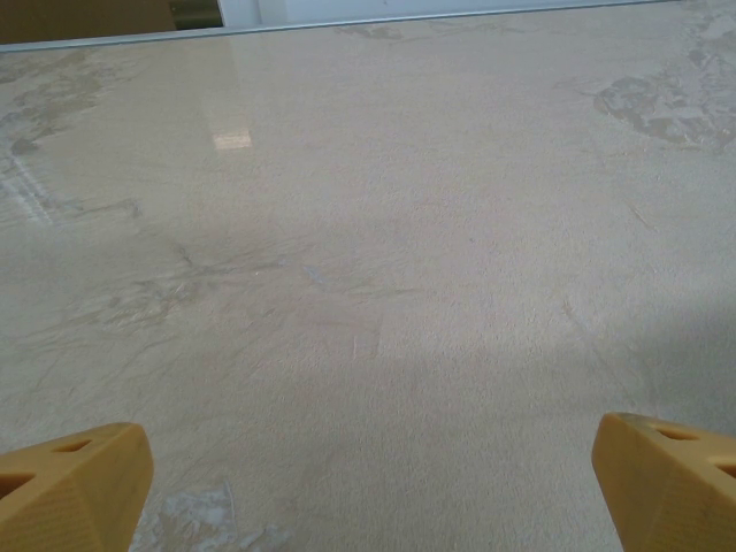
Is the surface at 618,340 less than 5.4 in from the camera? No
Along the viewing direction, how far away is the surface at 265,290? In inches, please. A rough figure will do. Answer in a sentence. The estimated depth of the surface at 265,290 from the camera is 8 in.
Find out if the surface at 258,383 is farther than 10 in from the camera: No
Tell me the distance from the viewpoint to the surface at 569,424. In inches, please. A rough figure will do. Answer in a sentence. In camera coordinates, the surface at 569,424 has a depth of 6 in.
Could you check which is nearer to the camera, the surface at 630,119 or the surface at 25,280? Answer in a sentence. Weighing the surface at 630,119 against the surface at 25,280 for camera distance, the nearer is the surface at 25,280.
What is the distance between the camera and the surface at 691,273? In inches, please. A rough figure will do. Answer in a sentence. From the viewpoint of this photo, the surface at 691,273 is 8 in away.
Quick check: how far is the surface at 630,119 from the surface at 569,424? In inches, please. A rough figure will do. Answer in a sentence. A straight line from the surface at 630,119 to the surface at 569,424 would be 8 in long.
